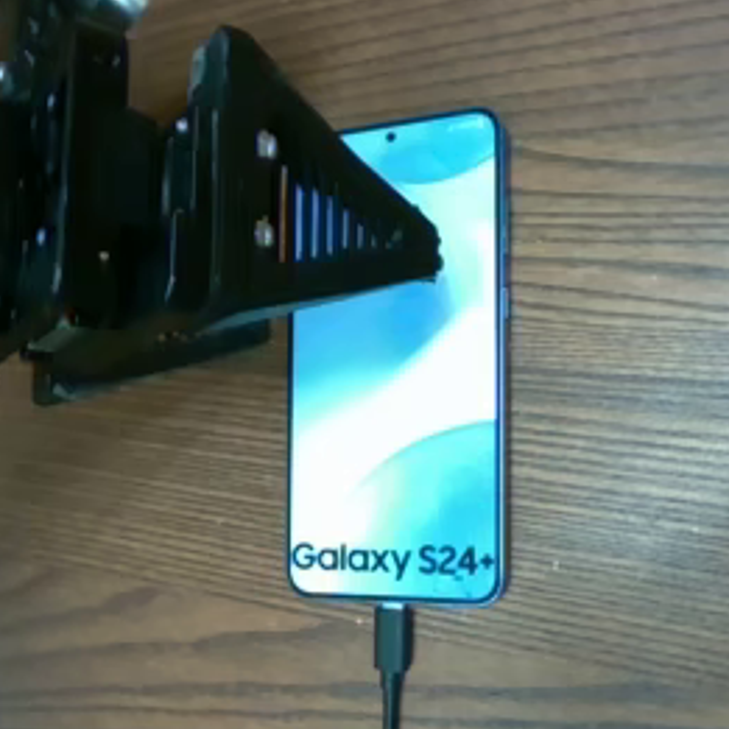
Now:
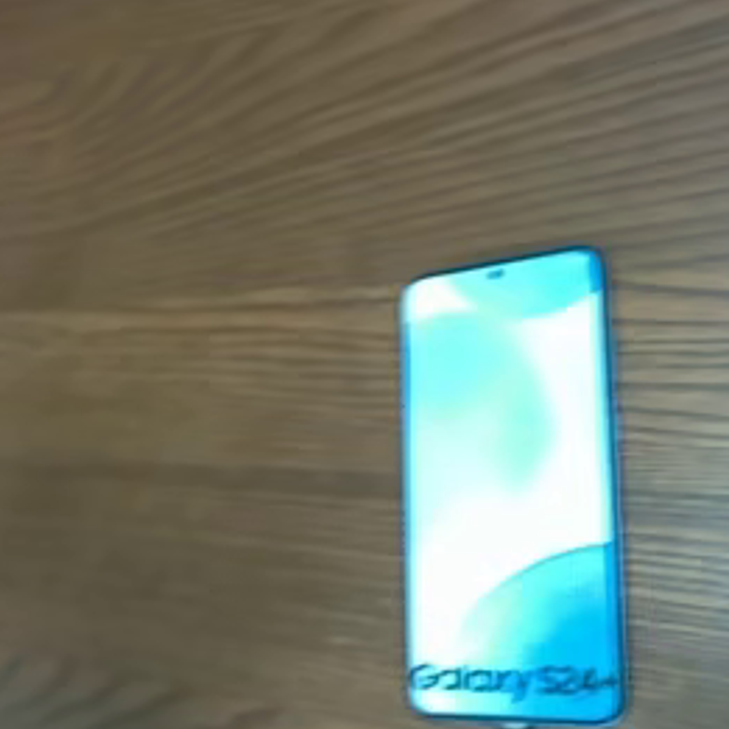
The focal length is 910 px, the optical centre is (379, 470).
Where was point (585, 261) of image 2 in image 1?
[481, 126]
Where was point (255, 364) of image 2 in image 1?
hidden
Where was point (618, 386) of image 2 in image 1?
[511, 260]
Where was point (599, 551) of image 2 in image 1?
[483, 429]
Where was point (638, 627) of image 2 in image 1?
[520, 506]
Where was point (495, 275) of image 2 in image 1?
[389, 137]
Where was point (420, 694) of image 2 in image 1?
[300, 573]
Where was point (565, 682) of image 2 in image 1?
[444, 562]
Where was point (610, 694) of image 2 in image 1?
[488, 573]
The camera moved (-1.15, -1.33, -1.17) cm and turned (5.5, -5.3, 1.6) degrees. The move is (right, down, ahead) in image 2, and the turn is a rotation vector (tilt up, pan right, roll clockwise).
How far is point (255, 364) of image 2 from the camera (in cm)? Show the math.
Same point in image 1: hidden, so can't triangulate
Estimated depth ~ 37.4 cm
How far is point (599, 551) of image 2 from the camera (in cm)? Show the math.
Same point in image 1: (483, 429)
Lens distortion: small
Without the rotation = (483, 429) rotated by (-5.5, 5.3, -1.6) degrees = (570, 512)
Disparity in y = 512 - 551 = -39 px
Pixels from centre = 512 - 470 = 42 px
Depth = (focal length * move down - pixels from centre * move ahead) / disparity = (910 * (-1.33) - 42 * (-1.17)) / (-39) = (-1210.3 - (-49.14)) / (-39) = -1161.16 / (-39) = 29.8 cm
